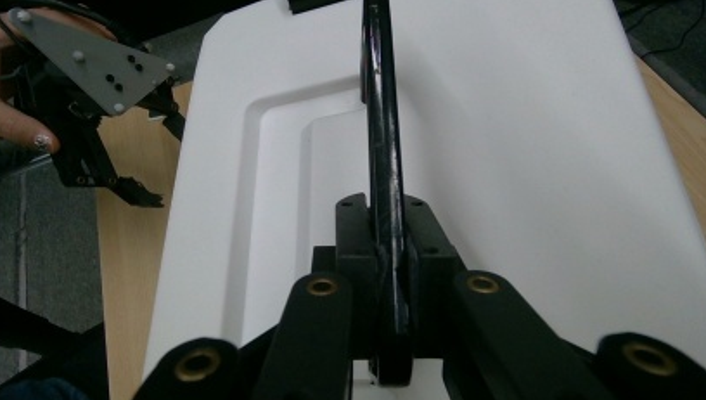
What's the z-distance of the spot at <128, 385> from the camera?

12.7 in

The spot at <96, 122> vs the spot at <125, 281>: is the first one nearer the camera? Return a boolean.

true

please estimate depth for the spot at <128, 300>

14.0 in

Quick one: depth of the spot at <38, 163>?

52.3 in

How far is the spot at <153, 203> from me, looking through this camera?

13.0 in

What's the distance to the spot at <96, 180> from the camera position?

11.4 in

